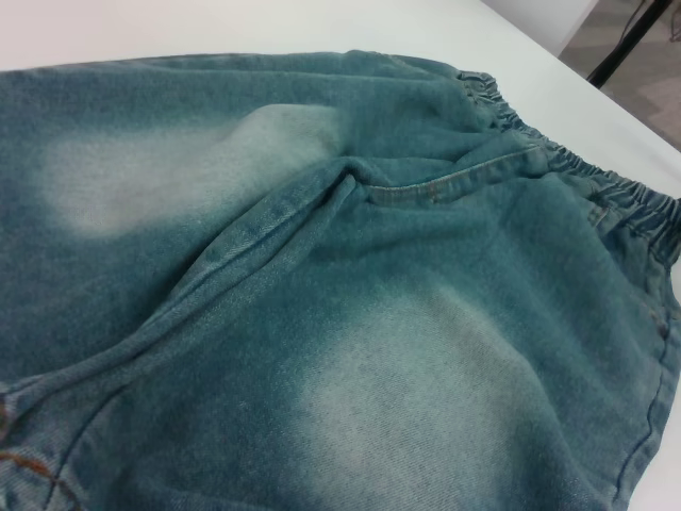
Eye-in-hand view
Work out how far pixel x=488, y=174 is from the camera's viewpoint. Use inches. Digits only.

18.0

Which is the closer of the two, pixel x=354, y=494 or pixel x=567, y=377?

pixel x=354, y=494

which one is more distant pixel x=565, y=306 or pixel x=93, y=277

pixel x=565, y=306

